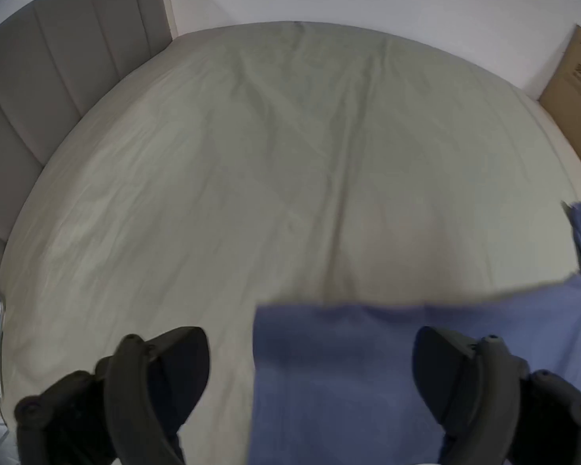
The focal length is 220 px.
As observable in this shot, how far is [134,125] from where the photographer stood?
0.25 m

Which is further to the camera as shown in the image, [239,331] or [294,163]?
[294,163]

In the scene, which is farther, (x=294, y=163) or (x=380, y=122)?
(x=380, y=122)

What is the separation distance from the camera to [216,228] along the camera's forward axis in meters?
0.17

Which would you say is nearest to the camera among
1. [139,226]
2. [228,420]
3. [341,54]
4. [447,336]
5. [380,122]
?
[447,336]

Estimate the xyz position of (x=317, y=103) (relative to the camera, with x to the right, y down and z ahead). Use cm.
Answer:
(3.1, -16.0, 24.6)

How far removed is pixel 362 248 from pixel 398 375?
0.09 m

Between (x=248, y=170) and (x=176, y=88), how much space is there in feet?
0.83

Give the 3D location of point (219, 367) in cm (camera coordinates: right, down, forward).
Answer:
(-4.8, 8.7, 12.5)

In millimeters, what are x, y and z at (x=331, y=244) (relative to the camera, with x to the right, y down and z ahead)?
(30, 9, 162)

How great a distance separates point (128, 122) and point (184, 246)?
0.840ft

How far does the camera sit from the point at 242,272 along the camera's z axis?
0.505ft

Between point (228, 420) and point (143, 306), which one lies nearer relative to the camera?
point (228, 420)

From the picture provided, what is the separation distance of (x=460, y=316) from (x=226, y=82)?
0.40 meters

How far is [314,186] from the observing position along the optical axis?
18.6cm

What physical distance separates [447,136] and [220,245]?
29.1 centimetres

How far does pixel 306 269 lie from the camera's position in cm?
15.3

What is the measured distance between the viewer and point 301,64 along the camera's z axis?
1.012ft

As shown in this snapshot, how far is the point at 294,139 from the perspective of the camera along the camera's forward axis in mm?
214

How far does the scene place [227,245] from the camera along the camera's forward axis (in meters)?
0.16

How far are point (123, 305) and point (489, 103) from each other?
656 millimetres

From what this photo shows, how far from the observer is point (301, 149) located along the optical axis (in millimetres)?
207

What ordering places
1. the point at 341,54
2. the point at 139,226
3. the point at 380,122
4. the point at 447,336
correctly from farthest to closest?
the point at 341,54 → the point at 380,122 → the point at 139,226 → the point at 447,336
